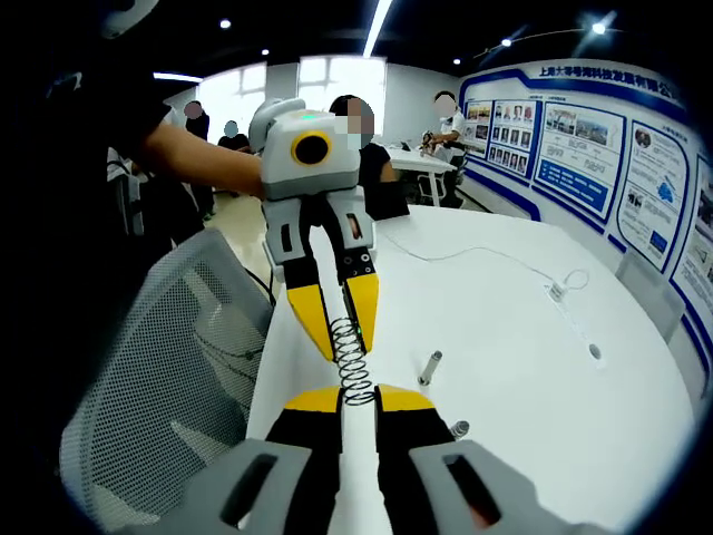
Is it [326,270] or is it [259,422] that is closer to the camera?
[259,422]

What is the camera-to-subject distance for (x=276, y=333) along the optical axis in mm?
323

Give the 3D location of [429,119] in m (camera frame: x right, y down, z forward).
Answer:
(1.348, -3.080, 3.728)

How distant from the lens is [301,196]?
17.9 cm

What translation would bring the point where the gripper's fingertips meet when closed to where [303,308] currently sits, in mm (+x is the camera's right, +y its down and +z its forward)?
(-40, -42, 18)

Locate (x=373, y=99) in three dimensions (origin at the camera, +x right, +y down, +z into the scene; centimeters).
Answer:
(24.8, -335.6, 353.5)

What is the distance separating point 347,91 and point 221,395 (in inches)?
191.30

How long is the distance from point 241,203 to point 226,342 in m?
3.731

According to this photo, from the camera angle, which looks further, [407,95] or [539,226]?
[407,95]

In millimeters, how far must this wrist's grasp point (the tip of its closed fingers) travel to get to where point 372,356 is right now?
181

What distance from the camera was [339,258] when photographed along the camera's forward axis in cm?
16.7

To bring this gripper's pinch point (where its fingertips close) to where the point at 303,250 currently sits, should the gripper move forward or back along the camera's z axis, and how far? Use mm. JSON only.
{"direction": "forward", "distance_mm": 33}

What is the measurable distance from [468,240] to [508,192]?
293.2 cm

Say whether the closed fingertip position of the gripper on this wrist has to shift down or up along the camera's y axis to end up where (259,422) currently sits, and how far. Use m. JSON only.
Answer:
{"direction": "down", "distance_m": 0.103}

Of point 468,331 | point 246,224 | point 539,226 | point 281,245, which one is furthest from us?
point 246,224

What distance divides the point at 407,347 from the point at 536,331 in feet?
0.830

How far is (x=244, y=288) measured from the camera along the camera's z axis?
12.82 inches

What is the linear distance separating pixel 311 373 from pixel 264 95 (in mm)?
5133

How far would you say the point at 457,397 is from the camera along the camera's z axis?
24.7cm

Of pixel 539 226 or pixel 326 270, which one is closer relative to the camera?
pixel 326 270

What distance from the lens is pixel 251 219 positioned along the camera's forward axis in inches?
109.22

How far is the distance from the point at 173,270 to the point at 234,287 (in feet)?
0.347

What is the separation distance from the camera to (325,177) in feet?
0.553

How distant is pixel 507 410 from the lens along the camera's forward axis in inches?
8.72

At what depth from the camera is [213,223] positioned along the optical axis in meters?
2.712

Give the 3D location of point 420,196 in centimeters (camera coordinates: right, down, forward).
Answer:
(65.7, -88.0, 242.3)

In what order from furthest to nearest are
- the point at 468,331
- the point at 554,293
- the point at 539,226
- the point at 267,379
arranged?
the point at 539,226, the point at 554,293, the point at 468,331, the point at 267,379
